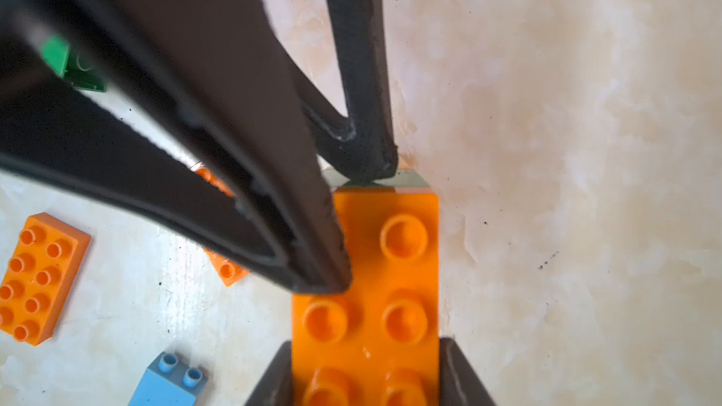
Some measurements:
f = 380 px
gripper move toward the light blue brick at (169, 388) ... left: 11 cm, down: 12 cm, forward: 7 cm
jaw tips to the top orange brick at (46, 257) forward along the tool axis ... 10 cm
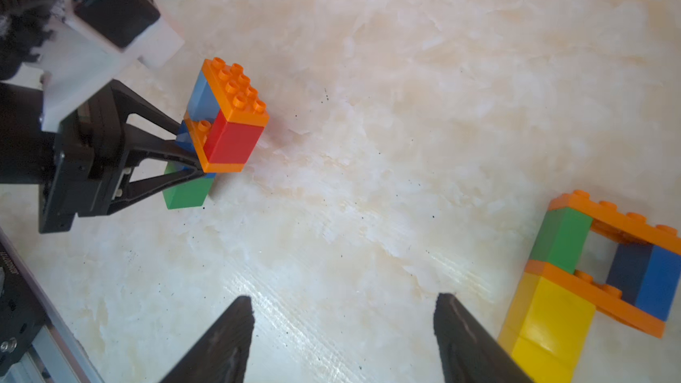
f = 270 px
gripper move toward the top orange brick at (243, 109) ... left: 7 cm, up: 3 cm, forward: 13 cm
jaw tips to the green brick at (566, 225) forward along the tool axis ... 9 cm
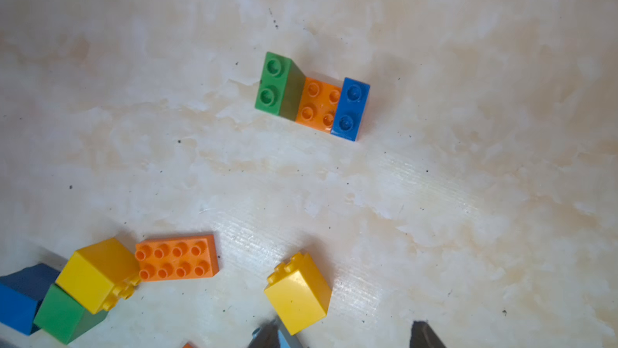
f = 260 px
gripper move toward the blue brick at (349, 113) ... right: 0 cm, up: 6 cm, forward: 9 cm
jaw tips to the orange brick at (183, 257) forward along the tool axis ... 11 cm
